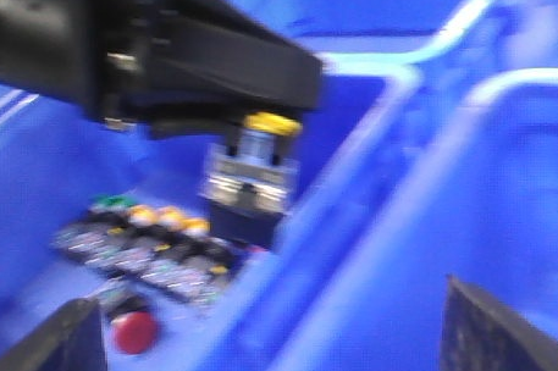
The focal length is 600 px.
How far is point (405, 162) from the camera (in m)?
0.370
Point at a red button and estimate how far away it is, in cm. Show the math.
Position in the image: (134, 331)
Edge pixels: (112, 332), (156, 332)
Span in pixels = 156 - 112 = 44 px
True span ≈ 3.5 cm
Distance from the camera = focal length × true span / span in pixels = 600 × 3.5 / 44 = 47.7 cm
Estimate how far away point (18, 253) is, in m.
0.623
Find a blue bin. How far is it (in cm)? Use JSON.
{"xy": [528, 203], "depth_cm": 35.7}
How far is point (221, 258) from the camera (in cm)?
50.7
